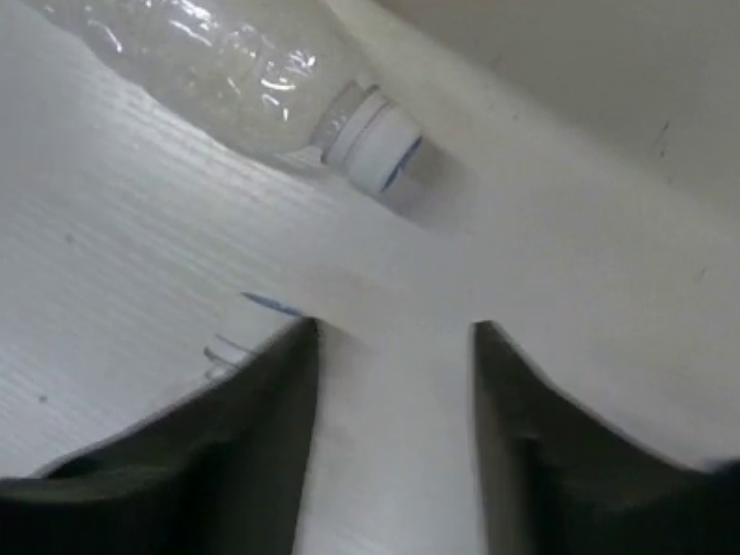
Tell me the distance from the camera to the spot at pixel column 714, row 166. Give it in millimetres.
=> Roughly 272 mm.
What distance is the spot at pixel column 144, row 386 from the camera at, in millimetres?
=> The spot at pixel column 144, row 386 sits about 289 mm away.
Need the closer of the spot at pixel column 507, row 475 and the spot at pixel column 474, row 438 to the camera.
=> Closer: the spot at pixel column 507, row 475
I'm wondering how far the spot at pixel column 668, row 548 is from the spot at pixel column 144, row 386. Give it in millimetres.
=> Roughly 272 mm.
